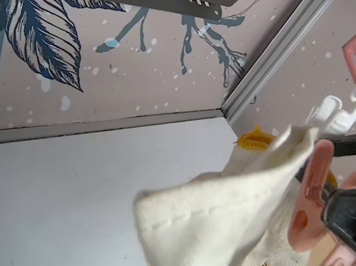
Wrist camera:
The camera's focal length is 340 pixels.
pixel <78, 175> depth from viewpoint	55.9 cm
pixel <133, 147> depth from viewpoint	65.7 cm
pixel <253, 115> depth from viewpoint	89.2 cm
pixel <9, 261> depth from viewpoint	43.9 cm
